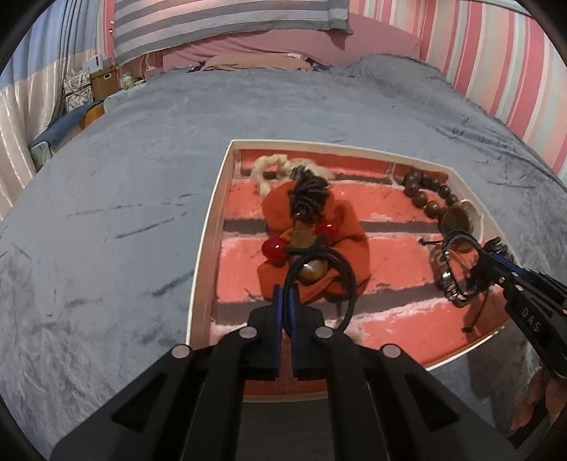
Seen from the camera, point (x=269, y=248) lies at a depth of 13.9 cm.
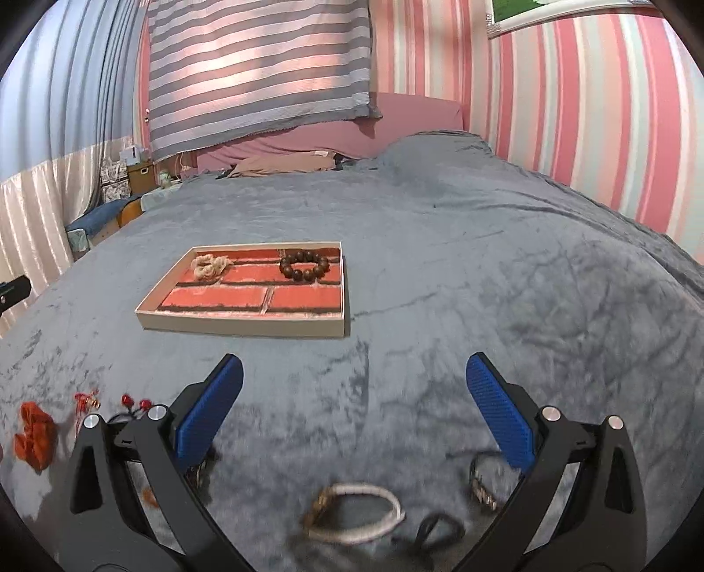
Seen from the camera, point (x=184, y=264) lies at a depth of 48.9 cm.
